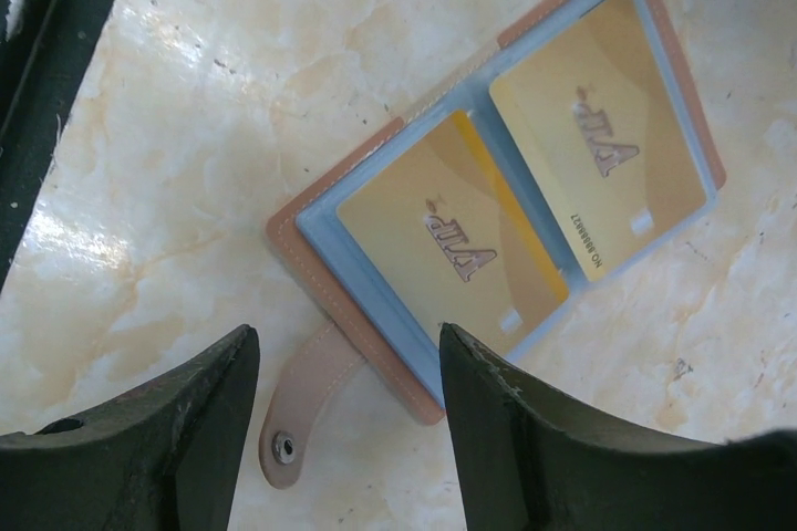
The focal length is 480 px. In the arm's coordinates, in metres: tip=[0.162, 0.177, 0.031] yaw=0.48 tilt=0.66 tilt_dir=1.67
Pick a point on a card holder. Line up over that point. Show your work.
Card holder: at (323, 254)
Where the gripper would land: (334, 314)
Gap right in the image ~ -0.005 m
Gap up in the image ~ 0.023 m
Image right, in the arm's axes = (cos(yaw), sin(yaw)) = (cos(0.48), sin(0.48)) = (0.887, 0.462)
Image up, in the arm's axes = (-sin(yaw), cos(yaw)) = (-0.462, 0.887)
Move = gap right * image right + gap up * image up = -0.005 * (0.887, 0.462) + 0.023 * (-0.462, 0.887) = (-0.015, 0.018) m
Target = tip + move = (0.162, 0.177) + (-0.015, 0.018) = (0.147, 0.195) m
Distance to move = sqrt((-0.015)**2 + 0.018**2) = 0.023 m
Already lined up (within 0.02 m)? 0.023 >= 0.02, so no
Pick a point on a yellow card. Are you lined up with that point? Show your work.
Yellow card: at (580, 99)
Where the gripper would land: (334, 314)
Gap right in the image ~ 0.080 m
Gap up in the image ~ 0.072 m
Image right, in the arm's axes = (cos(yaw), sin(yaw)) = (cos(0.48), sin(0.48)) = (0.887, 0.462)
Image up, in the arm's axes = (-sin(yaw), cos(yaw)) = (-0.462, 0.887)
Move = gap right * image right + gap up * image up = 0.080 * (0.887, 0.462) + 0.072 * (-0.462, 0.887) = (0.038, 0.101) m
Target = tip + move = (0.162, 0.177) + (0.038, 0.101) = (0.200, 0.278) m
Distance to move = sqrt(0.038**2 + 0.101**2) = 0.108 m
Lined up (within 0.02 m)? 0.108 >= 0.02, so no
